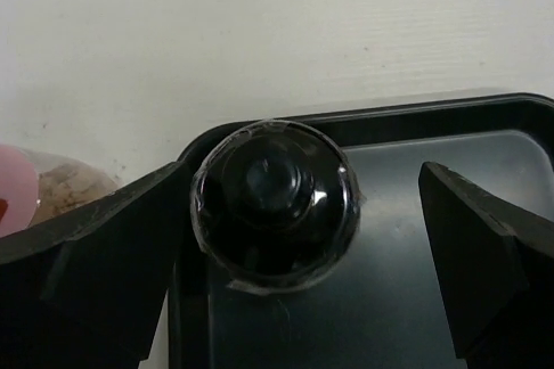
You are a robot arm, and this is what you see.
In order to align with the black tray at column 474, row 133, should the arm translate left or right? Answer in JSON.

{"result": "right"}

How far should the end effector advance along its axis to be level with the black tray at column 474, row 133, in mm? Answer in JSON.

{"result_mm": 86}

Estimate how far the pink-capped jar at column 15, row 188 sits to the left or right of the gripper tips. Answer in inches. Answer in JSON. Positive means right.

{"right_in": -4.4}

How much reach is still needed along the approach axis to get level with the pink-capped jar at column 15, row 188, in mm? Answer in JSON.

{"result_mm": 6}

